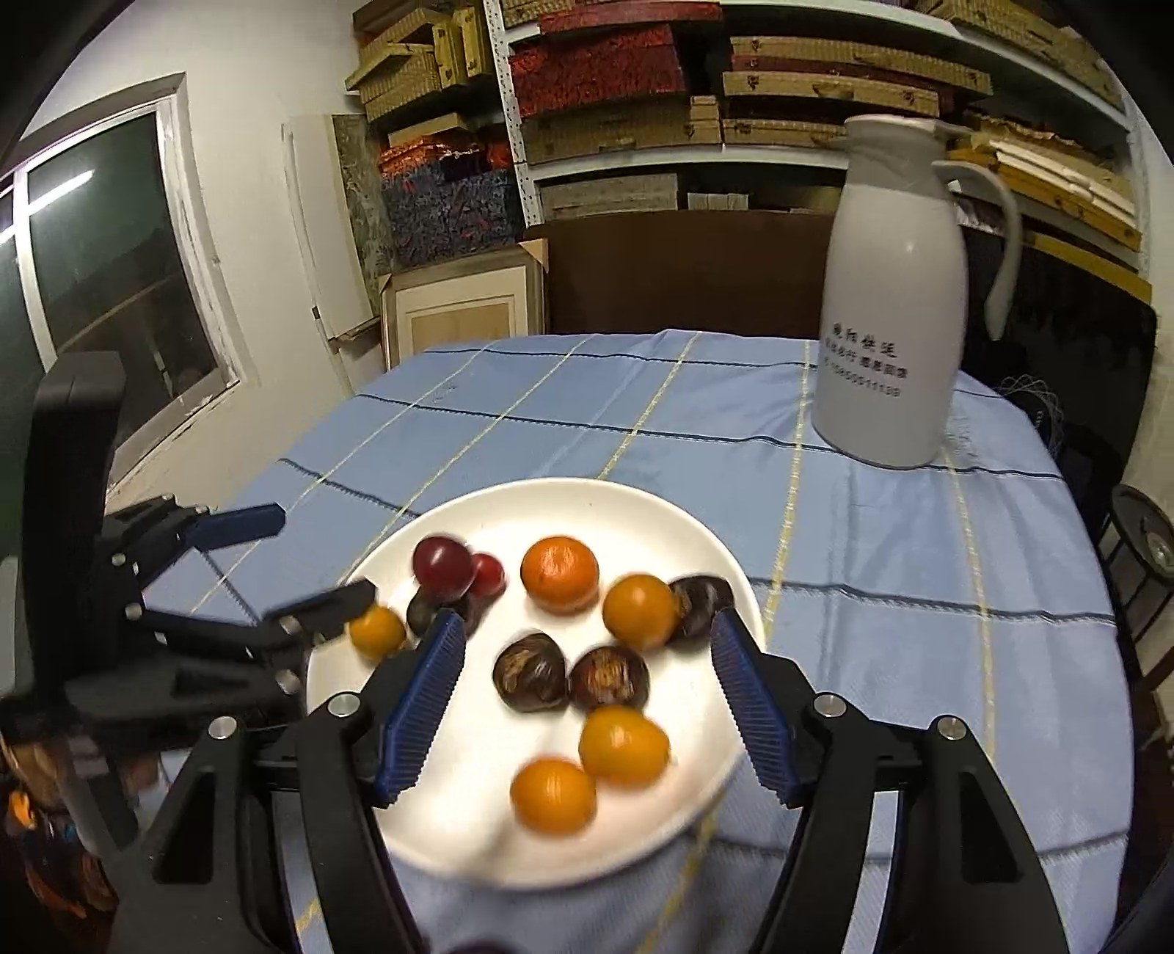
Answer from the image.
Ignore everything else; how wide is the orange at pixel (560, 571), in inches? 1.8 in.
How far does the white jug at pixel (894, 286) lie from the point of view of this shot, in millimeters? 252 mm.
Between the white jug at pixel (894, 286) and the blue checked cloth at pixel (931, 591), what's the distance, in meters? 0.220 m.
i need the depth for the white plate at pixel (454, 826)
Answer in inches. 6.6 in.
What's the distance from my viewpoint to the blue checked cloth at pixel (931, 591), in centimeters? 23.3 cm.
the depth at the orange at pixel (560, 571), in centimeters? 24.7 cm.
